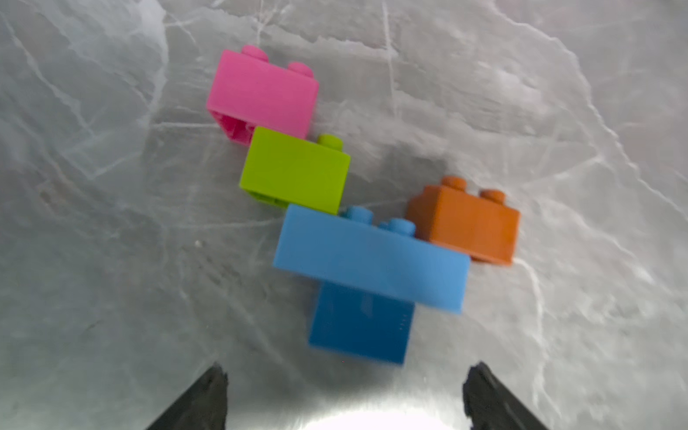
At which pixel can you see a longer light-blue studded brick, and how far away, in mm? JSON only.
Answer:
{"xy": [371, 257], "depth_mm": 92}

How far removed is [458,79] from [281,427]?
6.30 inches

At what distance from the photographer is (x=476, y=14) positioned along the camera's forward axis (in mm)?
142

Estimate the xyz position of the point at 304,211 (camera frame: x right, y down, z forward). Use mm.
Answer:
(-12, -1, 92)

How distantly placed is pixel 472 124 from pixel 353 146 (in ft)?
0.19

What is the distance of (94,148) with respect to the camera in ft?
0.38

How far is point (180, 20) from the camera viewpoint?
0.404ft

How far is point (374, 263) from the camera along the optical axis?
0.09 m

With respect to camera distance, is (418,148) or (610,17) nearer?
(418,148)

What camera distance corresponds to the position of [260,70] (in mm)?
96

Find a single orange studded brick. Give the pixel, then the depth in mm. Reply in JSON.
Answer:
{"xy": [466, 223], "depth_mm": 101}

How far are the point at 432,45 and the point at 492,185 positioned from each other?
68 mm

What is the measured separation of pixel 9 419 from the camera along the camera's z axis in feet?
0.34

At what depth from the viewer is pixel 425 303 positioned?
0.09 meters

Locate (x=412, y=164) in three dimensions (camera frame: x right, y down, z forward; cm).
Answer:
(3.1, -2.1, 13.1)

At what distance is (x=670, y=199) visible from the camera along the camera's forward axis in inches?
5.84

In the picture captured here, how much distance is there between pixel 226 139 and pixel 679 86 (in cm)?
23.8

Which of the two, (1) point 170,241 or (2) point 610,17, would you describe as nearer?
(1) point 170,241
